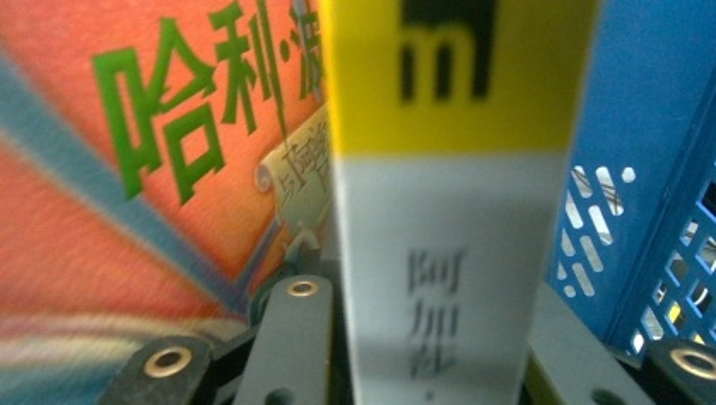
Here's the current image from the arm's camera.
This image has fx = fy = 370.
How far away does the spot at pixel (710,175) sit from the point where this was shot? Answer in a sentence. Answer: Along the camera's viewing axis, the spot at pixel (710,175) is 5.9 in out.
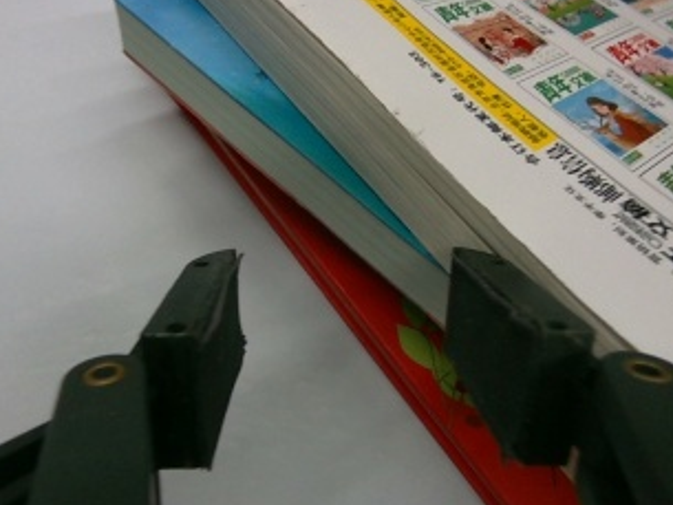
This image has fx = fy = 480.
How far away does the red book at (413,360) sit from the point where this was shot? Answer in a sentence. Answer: Along the camera's viewing axis, the red book at (413,360) is 5.3 in out.
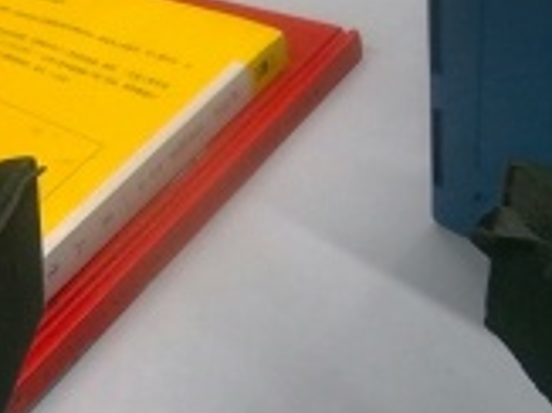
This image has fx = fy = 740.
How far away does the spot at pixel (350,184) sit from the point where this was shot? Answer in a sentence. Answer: Along the camera's viewing axis, the spot at pixel (350,184) is 8.7 in out.
